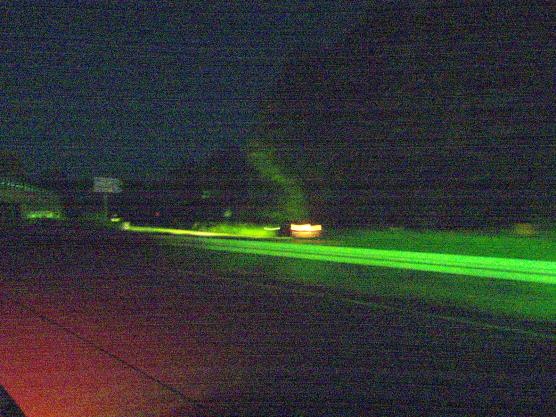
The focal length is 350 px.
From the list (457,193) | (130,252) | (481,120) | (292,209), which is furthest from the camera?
(292,209)

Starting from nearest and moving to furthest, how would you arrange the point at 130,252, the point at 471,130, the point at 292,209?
the point at 130,252 < the point at 471,130 < the point at 292,209

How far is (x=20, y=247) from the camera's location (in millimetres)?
14961

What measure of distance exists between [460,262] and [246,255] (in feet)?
16.6

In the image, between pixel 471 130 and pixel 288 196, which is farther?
pixel 288 196

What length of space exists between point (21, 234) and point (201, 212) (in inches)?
1580

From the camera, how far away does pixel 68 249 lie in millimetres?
13655

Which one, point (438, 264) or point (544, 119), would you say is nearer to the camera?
point (438, 264)

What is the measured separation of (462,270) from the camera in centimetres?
577

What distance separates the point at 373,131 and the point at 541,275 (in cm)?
1843

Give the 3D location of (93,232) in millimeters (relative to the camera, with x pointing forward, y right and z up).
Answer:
(14273, -7789, -1012)

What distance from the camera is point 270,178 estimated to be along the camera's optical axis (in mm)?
40043

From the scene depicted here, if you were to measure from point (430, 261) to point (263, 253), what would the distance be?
4.12 m

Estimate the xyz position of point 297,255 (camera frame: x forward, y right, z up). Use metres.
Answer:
(7.82, 0.44, -1.02)

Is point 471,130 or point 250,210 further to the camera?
point 250,210

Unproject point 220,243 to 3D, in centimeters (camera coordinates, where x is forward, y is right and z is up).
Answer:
(939, -158, -94)

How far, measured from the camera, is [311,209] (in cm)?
3457

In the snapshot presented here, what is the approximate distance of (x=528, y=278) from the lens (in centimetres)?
580

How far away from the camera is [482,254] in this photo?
5.54 m

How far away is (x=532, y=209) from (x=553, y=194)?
209 centimetres

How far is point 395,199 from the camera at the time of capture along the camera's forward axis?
30.5 metres

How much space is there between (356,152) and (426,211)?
7.22 meters

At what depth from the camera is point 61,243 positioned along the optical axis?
1573 cm
